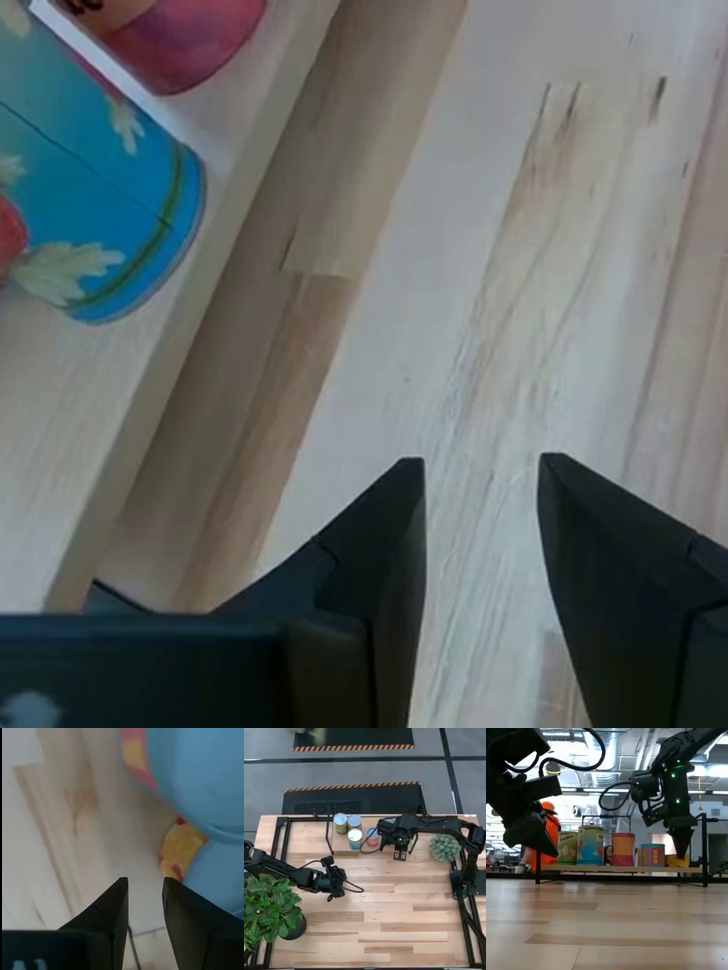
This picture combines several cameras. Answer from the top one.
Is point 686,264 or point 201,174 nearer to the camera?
point 686,264

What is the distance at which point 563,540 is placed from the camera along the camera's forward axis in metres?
0.09

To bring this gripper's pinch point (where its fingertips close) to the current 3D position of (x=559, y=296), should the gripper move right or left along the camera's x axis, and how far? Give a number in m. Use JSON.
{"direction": "right", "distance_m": 0.037}

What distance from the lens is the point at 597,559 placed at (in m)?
0.08

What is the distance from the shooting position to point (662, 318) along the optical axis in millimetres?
165

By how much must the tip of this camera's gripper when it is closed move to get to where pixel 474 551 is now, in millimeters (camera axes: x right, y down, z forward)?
(10, 29, 61)

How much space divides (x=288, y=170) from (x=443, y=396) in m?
0.12

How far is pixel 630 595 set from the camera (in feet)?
0.22

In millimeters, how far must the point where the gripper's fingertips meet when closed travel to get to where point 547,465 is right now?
13

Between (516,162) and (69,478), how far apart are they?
0.16 m

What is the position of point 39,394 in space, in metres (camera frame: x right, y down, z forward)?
(-0.101, 0.010, 0.212)

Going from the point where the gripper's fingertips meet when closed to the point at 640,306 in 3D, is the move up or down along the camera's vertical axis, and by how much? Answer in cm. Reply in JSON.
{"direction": "up", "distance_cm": 3.6}

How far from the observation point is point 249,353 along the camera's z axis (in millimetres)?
237

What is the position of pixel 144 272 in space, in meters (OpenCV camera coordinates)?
(-0.063, -0.027, 0.196)

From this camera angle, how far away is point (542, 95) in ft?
0.70

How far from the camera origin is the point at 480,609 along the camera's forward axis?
0.16 meters

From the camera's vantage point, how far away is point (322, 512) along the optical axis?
7.78 inches

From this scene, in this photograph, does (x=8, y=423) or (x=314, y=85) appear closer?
(x=8, y=423)

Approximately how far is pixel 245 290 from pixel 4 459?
3.80 inches

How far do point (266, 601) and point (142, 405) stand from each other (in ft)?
0.47

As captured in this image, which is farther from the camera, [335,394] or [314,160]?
[314,160]

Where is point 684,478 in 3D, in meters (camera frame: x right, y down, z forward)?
(0.076, 0.027, 0.149)

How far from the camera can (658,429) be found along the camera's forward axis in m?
0.16

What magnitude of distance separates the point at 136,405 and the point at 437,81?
0.507 feet

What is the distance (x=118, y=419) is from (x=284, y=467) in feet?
0.17

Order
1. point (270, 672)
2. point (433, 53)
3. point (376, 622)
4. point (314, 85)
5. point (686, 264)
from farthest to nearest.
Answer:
point (314, 85) → point (433, 53) → point (686, 264) → point (376, 622) → point (270, 672)

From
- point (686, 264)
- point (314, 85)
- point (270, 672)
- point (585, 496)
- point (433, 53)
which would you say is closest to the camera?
point (270, 672)
